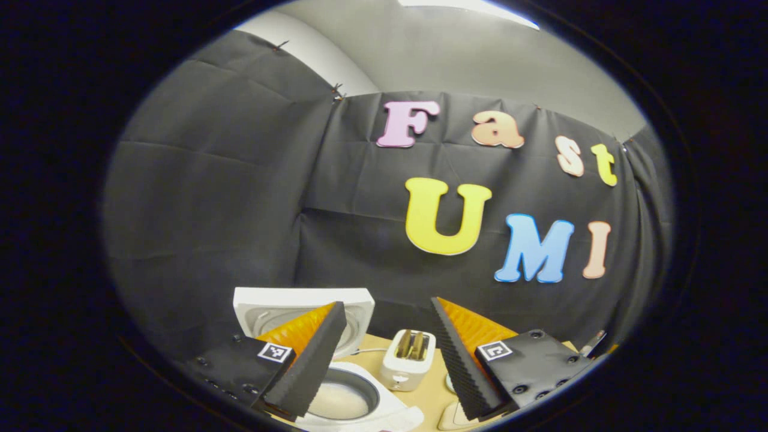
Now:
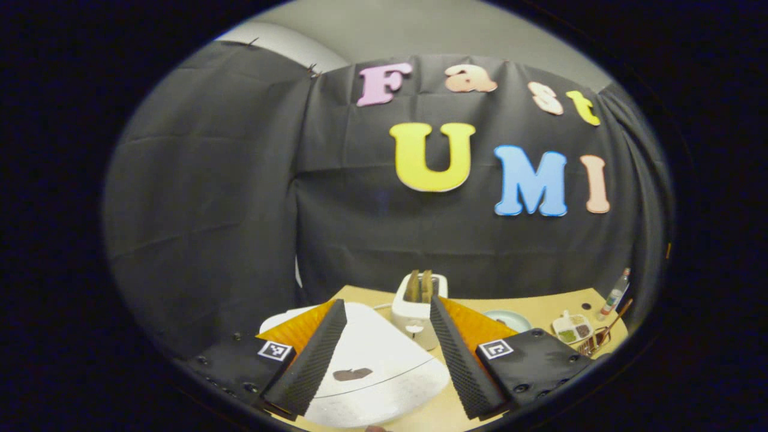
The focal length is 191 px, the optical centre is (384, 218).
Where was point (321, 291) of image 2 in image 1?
hidden
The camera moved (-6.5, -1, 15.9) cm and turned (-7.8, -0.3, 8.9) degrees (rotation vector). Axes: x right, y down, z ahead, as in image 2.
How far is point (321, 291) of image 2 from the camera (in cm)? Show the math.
In image 1: hidden, so can't triangulate
Depth ≈ 80.0 cm
